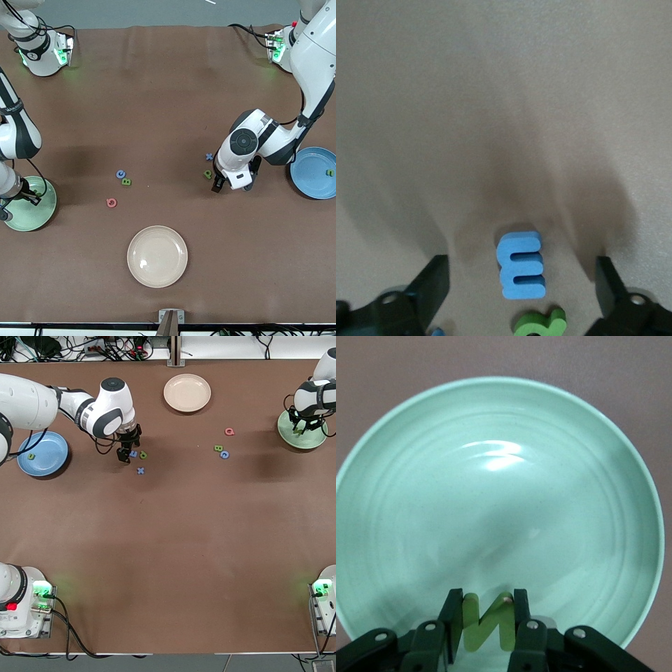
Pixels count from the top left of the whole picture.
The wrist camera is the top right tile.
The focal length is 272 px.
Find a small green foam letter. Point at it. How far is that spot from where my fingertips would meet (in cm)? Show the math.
Where the fingertips would meet: at (522, 273), depth: about 16.4 cm
Small green foam letter: at (541, 323), depth: about 15.2 cm
Forward = object depth - fingertip depth = 15.2 - 16.4 = -1.2 cm
Right of the fingertips: about 1.2 cm
Down from the fingertips: about 2.4 cm
Straight-line distance = sqrt(forward^2 + right^2 + down^2) = sqrt((-1.2)^2 + 1.2^2 + 2.4^2) = 2.9 cm
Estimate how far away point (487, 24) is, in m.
0.13
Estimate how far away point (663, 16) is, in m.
0.12
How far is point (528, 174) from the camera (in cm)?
13.9
